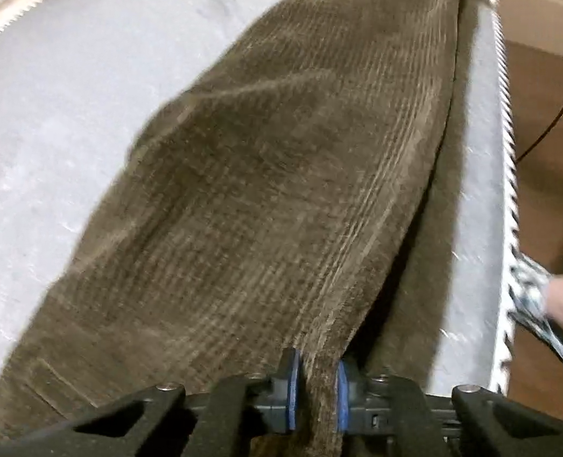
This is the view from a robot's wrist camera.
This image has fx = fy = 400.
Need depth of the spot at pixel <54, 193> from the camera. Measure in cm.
I'd say 31.9cm.
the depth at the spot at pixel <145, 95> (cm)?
It's 39.6cm away.
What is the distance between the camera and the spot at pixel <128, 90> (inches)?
Looks like 16.3in.
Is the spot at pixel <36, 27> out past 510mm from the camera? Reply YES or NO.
YES
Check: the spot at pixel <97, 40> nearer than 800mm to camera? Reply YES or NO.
YES
